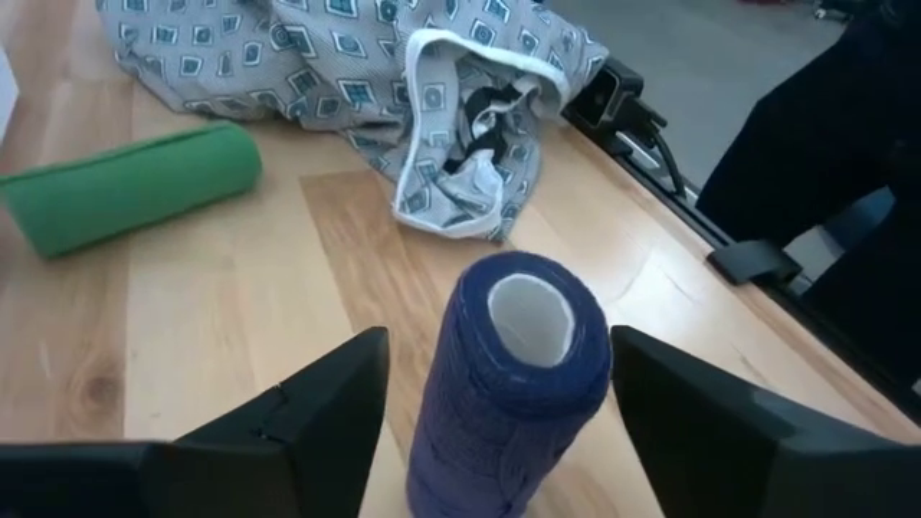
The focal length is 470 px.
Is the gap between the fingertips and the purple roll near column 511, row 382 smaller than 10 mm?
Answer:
no
